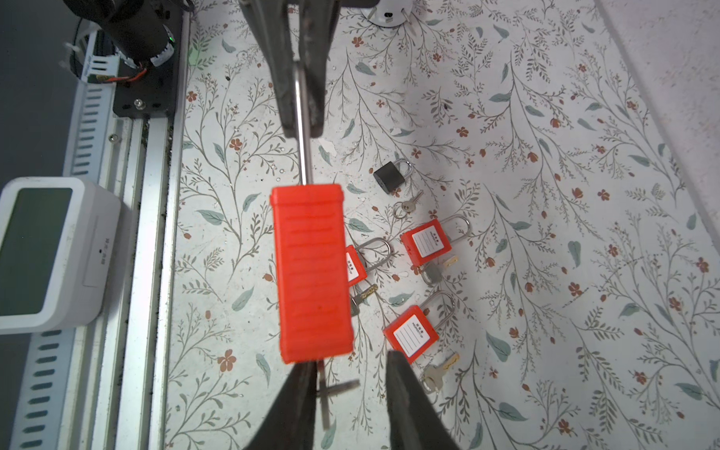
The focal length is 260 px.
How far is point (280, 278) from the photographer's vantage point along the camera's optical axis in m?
0.071

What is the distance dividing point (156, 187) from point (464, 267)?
383 millimetres

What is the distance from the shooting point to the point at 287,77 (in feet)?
0.283

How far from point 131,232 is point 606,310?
573 millimetres

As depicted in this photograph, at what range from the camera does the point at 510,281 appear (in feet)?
1.087

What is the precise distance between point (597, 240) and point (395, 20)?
0.414 metres

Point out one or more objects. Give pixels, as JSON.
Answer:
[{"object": "key", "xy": [324, 394]}]

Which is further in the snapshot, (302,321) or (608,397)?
(608,397)

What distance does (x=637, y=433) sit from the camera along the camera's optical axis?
305 millimetres

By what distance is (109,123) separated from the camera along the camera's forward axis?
31.7cm

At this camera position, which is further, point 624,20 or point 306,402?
point 624,20

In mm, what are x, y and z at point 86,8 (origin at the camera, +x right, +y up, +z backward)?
(-280, 207, -253)

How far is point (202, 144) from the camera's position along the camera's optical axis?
329 millimetres

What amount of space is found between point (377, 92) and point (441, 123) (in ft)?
0.335

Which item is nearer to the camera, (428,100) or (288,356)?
(288,356)

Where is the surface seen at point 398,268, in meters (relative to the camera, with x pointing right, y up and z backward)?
(0.045, -0.048, -0.319)

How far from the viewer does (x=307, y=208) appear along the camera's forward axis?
7.3 cm

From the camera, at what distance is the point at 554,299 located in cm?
33.2
